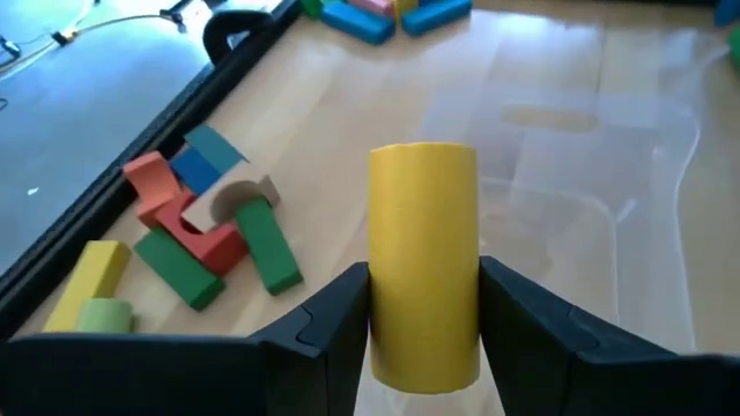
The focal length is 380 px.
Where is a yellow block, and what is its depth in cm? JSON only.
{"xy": [422, 198], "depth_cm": 9.2}
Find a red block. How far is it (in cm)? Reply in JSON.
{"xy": [216, 247], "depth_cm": 24.8}
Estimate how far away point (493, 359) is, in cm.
8.8
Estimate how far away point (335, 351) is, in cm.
6.1
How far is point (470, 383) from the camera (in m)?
0.095
